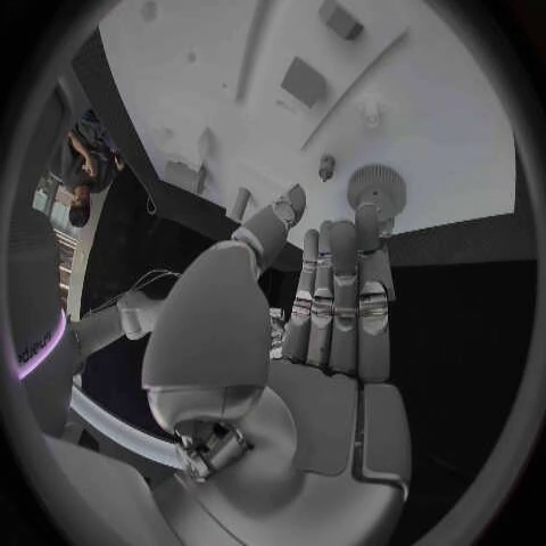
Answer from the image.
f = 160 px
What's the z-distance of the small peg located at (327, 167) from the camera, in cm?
12.1 cm
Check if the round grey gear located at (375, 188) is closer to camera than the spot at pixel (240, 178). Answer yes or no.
yes
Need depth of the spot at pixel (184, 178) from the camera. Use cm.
18.1 cm
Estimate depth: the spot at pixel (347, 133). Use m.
0.095 m
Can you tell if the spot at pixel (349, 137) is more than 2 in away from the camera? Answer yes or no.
yes
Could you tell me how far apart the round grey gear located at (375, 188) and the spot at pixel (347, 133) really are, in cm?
4.7 cm
